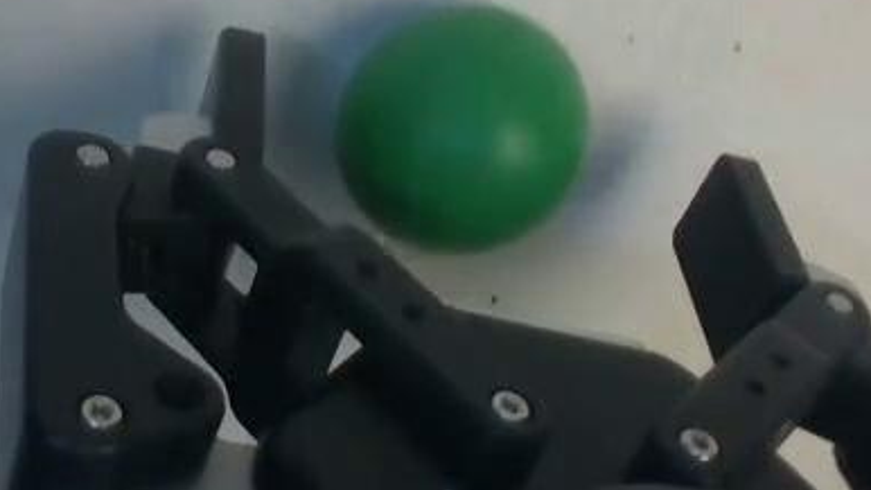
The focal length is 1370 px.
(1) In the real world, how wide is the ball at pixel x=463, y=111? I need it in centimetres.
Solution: Around 4.3 cm, I'd say.
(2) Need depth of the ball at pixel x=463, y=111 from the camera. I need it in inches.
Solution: It's 8.9 in away.
